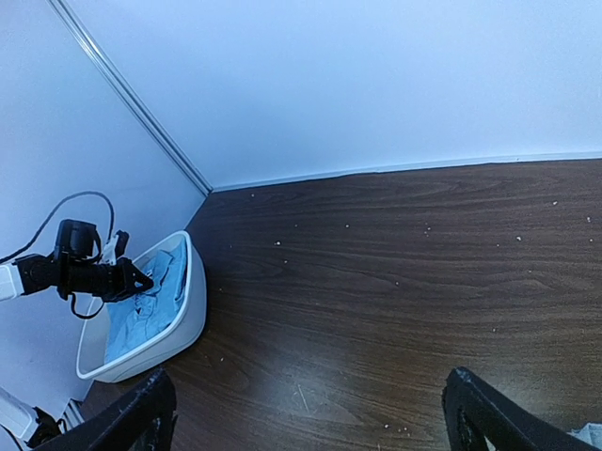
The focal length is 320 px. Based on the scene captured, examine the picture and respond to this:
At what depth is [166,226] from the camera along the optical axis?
0.856 metres

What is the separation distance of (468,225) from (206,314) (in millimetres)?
473

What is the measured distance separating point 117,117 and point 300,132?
51.2 centimetres

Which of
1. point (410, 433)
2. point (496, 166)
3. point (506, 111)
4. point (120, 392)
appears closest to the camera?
point (410, 433)

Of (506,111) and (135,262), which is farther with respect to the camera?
(135,262)

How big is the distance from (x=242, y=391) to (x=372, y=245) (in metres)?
0.295

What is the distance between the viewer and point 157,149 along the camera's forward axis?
0.834 m

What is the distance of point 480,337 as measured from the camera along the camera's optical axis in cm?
31.2

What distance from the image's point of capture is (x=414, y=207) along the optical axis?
0.496 m

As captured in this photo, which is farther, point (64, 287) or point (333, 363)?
point (64, 287)

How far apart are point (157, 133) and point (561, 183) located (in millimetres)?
935

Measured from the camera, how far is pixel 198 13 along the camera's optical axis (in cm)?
49.5

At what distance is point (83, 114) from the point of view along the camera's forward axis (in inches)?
25.15

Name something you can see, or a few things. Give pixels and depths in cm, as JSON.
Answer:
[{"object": "tub", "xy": [183, 324], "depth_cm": 47.3}]

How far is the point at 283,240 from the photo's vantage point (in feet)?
1.961

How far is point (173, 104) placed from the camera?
0.720 m

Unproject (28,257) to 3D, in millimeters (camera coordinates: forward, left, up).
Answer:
(373, 442, -55)

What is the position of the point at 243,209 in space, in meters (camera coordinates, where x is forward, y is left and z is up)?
(0.746, 0.148, 0.032)
